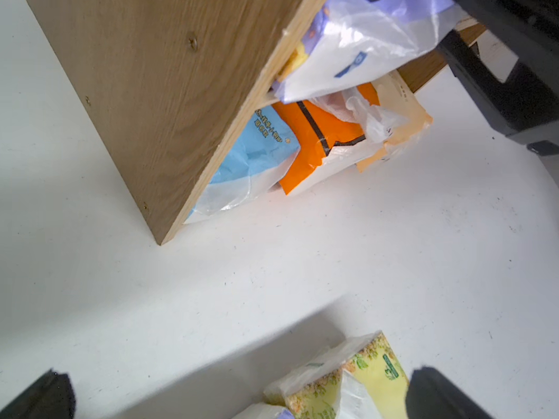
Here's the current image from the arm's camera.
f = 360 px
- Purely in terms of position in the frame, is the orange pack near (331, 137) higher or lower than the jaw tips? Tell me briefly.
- The orange pack near (331, 137) is higher in the frame.
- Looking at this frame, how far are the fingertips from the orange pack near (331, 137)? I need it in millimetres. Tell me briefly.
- The distance from the fingertips to the orange pack near (331, 137) is 204 millimetres.
